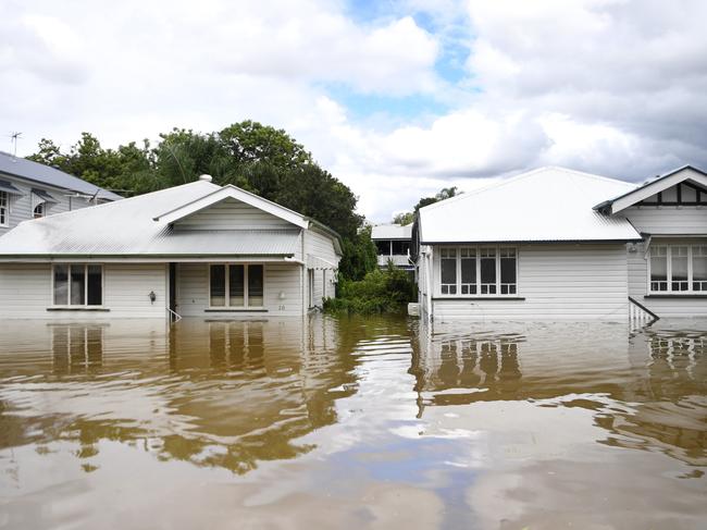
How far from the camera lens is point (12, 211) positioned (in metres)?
29.1

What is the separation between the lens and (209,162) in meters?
39.3

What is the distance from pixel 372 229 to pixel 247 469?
4999 cm

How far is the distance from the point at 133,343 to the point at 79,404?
6.80 m

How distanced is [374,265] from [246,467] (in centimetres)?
3531

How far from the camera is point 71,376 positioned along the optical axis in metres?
10.8

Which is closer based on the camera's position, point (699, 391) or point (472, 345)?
point (699, 391)

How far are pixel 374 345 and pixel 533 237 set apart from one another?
7099mm

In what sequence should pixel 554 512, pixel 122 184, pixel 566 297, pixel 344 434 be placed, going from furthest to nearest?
pixel 122 184
pixel 566 297
pixel 344 434
pixel 554 512

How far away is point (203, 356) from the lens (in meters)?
13.0

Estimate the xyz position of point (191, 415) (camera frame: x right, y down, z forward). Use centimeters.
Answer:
(-210, 195, 795)

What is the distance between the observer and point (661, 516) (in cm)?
493

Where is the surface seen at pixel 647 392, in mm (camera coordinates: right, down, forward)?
(4373, 1891, 9086)

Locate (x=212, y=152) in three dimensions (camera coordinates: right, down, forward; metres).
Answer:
(-9.06, -7.20, 39.31)

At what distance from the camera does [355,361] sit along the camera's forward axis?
475 inches

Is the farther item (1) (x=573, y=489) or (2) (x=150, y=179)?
(2) (x=150, y=179)

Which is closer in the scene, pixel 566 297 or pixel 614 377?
pixel 614 377

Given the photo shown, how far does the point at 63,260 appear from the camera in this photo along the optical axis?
20.9 meters

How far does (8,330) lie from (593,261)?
1793 centimetres

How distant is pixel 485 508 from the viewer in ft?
16.7

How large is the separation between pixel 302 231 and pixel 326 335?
260 inches

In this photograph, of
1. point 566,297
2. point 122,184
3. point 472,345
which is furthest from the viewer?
point 122,184

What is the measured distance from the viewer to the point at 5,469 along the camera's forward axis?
6.01m
